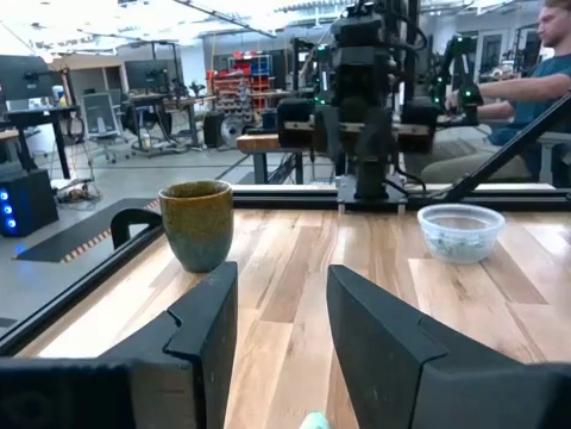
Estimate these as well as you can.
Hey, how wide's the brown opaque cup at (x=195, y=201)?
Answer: approx. 9.1 centimeters
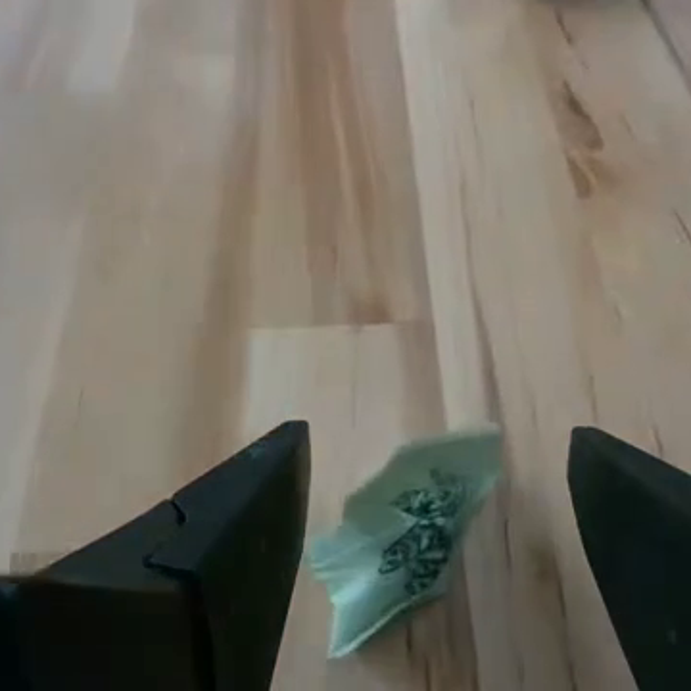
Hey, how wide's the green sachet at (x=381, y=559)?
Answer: approx. 2.4 centimeters
